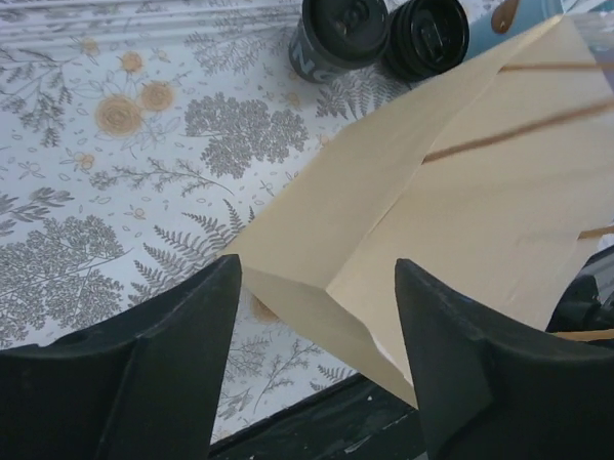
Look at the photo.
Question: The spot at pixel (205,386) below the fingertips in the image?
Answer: Yes.

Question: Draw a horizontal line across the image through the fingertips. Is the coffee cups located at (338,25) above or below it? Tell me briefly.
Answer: The coffee cups located at (338,25) appears above the fingertips in the image.

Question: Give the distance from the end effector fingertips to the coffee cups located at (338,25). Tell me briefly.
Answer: Around 11.2 in, I'd say.

